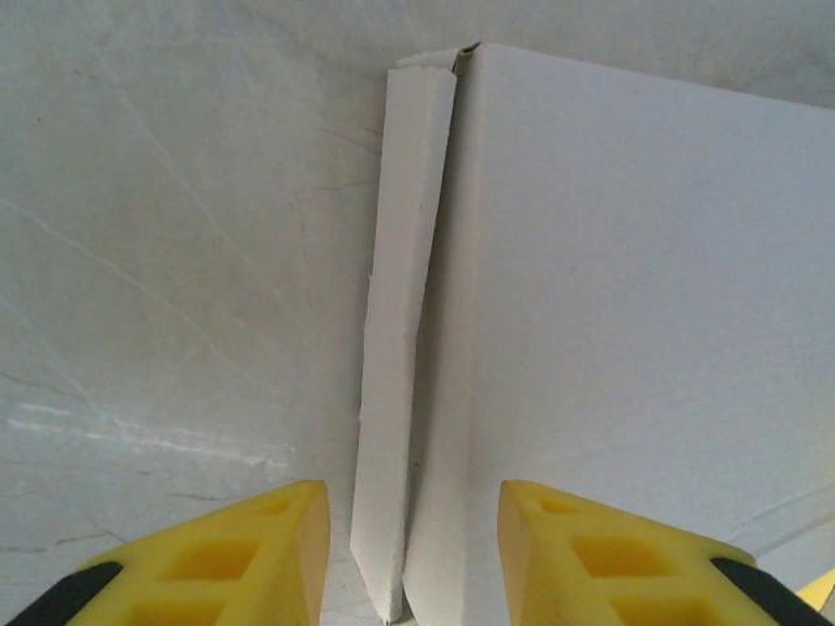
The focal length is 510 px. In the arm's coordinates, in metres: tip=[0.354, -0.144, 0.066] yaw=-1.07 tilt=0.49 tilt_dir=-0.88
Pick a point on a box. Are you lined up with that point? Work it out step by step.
Box: at (624, 339)
Going straight down, the gripper lands at: (328, 395)
Gap right in the image ≈ 0.066 m
Gap up in the image ≈ 0.014 m
Image right, in the arm's axes = (cos(yaw), sin(yaw)) = (cos(-1.07), sin(-1.07)) = (0.480, -0.877)
Image up, in the arm's axes = (-sin(yaw), cos(yaw)) = (0.877, 0.480)
Move = gap right × image right + gap up × image up = 0.066 × (0.480, -0.877) + 0.014 × (0.877, 0.480) = (0.044, -0.051) m
New position = tip + move = (0.354, -0.144) + (0.044, -0.051) = (0.398, -0.195) m
Length of the move = √(0.044² + (-0.051)²) = 0.067 m
Lined up (within 0.02 m)? 0.067 ≥ 0.02, so no
